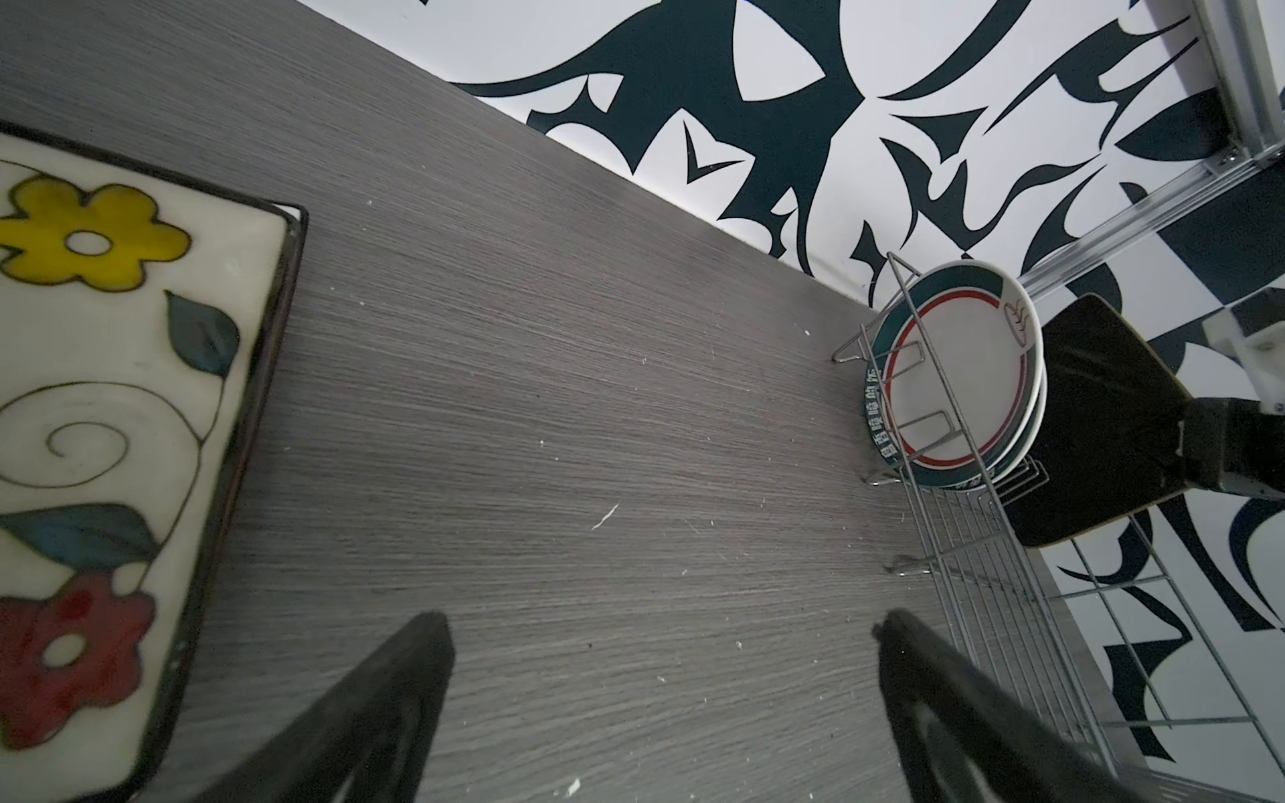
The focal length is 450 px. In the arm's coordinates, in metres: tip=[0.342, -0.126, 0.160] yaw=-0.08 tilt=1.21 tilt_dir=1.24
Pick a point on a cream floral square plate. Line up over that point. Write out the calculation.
Cream floral square plate: pixel (149, 265)
Spot straight below the gripper: (465, 707)
Error right in the image ≈ -0.165 m
Error up in the image ≈ 0.132 m
Image right, in the arm's axes = (cos(yaw), sin(yaw)) = (cos(-0.08), sin(-0.08)) = (0.997, -0.080)
Image up, in the arm's axes = (-sin(yaw), cos(yaw)) = (0.080, 0.997)
Move = error right × image right + error up × image up = -0.165 × (0.997, -0.080) + 0.132 × (0.080, 0.997) = (-0.154, 0.145) m
Target = tip + move = (0.342, -0.126) + (-0.154, 0.145) = (0.188, 0.019) m
Distance to move = √((-0.154)² + 0.145²) = 0.212 m
Already lined up (within 0.02 m)? 0.212 ≥ 0.02, so no
